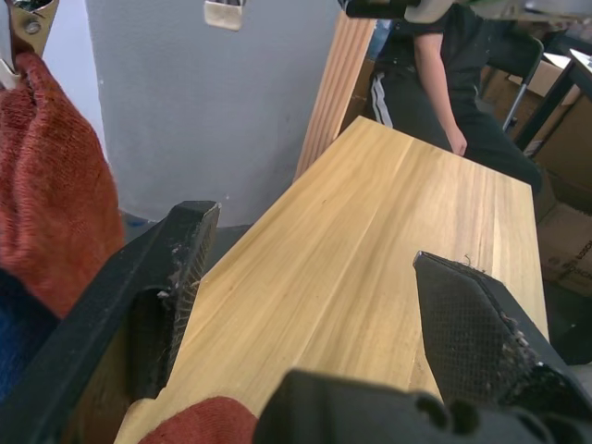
* **lens-to-spot at 470,220 distance:** 388 mm
* **the spot at 196,209 camera distance:** 82 mm
* **the spot at 333,215 camera distance:** 360 mm
